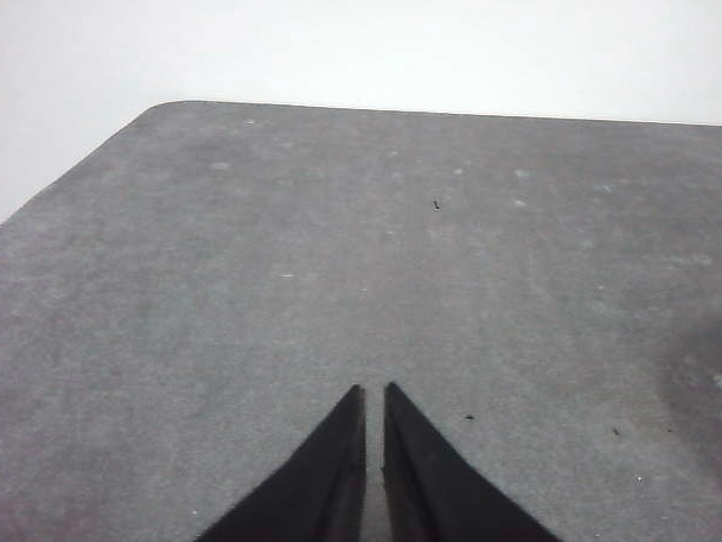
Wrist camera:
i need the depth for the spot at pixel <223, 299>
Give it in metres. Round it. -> The depth is 0.36 m.
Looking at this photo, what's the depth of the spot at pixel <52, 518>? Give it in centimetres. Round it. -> It's 23 cm away.
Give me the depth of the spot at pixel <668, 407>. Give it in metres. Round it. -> Roughly 0.28 m from the viewpoint.
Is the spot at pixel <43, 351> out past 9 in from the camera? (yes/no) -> Yes.
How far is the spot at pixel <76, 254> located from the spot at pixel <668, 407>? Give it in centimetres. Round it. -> I'd say 40 cm.
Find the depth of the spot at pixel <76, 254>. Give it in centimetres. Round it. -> Roughly 40 cm.
